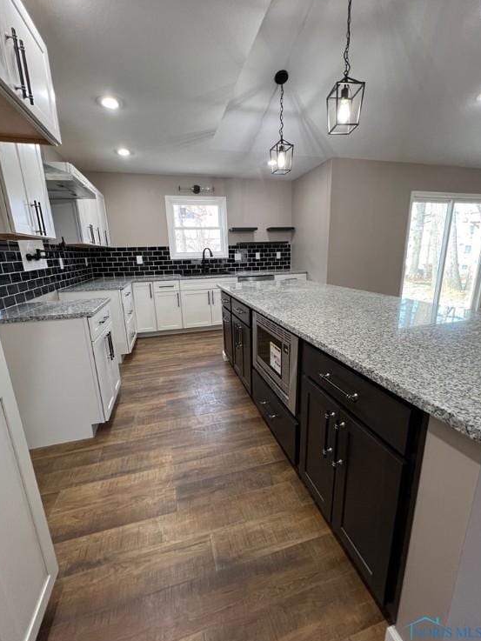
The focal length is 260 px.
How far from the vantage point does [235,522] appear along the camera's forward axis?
1.31m

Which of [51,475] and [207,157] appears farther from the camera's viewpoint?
[207,157]

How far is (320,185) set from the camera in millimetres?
3928

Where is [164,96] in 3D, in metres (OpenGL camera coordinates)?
(-0.63, 1.86, -2.19)

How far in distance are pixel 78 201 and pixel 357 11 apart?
296cm

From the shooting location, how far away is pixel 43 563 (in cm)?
93

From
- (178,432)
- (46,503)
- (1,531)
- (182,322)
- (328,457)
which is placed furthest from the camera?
(182,322)

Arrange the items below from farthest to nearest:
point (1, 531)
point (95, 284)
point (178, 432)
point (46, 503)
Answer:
1. point (95, 284)
2. point (178, 432)
3. point (46, 503)
4. point (1, 531)

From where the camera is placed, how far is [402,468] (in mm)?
740

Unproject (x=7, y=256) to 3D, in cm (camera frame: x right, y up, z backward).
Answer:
(-175, 48, -200)

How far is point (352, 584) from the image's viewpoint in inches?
41.8

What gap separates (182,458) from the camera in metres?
1.73

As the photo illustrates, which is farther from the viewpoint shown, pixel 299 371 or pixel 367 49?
pixel 367 49

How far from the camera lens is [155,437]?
193 cm

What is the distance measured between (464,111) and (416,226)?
1520 mm

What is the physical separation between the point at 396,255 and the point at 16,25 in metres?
4.55

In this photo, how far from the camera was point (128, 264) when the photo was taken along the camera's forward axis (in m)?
4.33

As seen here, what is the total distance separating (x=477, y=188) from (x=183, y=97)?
4.92 metres

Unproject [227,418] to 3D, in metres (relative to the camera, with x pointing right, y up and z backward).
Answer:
(-0.10, -0.79, -2.11)

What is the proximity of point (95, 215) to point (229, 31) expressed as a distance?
2.56 metres

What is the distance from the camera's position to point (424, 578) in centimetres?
72

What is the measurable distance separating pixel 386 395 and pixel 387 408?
0.04m
